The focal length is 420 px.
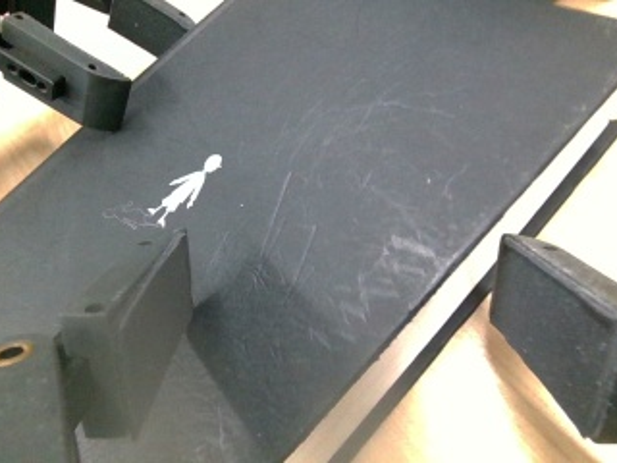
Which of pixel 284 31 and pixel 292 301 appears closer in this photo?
pixel 292 301

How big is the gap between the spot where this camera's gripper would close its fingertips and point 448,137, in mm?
46

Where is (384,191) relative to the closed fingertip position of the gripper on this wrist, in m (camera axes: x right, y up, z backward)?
(0.012, 0.019, 0.000)

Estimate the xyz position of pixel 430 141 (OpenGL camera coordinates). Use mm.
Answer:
(34, 25, -116)

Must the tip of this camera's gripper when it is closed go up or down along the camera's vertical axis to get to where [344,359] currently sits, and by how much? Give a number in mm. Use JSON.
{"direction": "down", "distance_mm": 22}

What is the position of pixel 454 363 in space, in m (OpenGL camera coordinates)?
(0.039, -0.036, -0.113)

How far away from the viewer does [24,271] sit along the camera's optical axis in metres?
0.130

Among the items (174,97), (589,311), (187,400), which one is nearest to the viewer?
(589,311)

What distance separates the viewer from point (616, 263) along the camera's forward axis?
4.39 inches

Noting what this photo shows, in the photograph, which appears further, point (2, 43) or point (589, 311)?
point (2, 43)

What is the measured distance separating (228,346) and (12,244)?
0.311 ft

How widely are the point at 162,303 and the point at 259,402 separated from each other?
3.0cm

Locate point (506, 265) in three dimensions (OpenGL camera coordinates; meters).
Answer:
(0.041, -0.007, -0.087)

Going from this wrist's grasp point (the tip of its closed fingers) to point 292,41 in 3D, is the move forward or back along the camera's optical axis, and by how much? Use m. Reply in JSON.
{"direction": "forward", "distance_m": 0.038}

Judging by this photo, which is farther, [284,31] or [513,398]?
[284,31]

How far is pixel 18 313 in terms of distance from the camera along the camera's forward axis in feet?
0.393

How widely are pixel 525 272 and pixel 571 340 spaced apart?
0.050 feet

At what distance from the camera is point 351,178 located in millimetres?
118

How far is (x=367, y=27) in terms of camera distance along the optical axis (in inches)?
5.64

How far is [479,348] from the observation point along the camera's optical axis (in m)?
0.113

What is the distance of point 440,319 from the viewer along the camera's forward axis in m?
0.119

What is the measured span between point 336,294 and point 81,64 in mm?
106

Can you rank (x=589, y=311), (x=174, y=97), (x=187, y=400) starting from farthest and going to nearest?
(x=174, y=97) > (x=187, y=400) > (x=589, y=311)

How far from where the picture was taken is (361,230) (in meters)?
0.111

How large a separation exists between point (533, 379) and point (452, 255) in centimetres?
4.2

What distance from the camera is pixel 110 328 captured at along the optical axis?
0.064 m

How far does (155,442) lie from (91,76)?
10.9 cm
